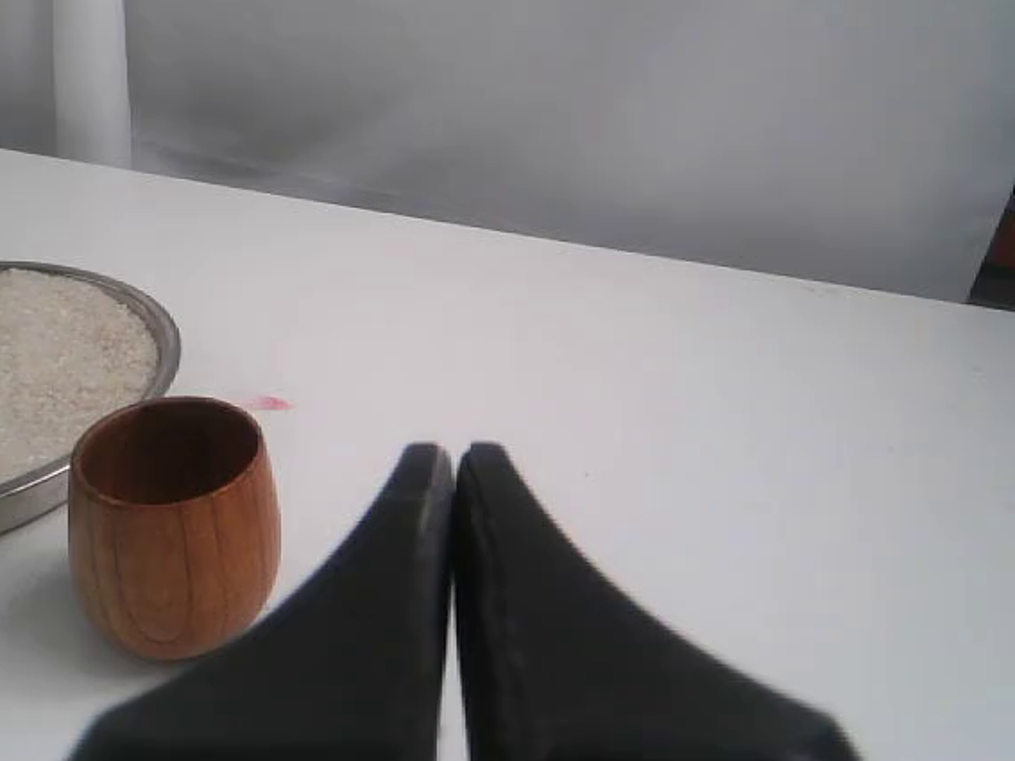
How wide is the wooden cup, so I know how far to open the claw in millimeters? Number only. Answer: 72
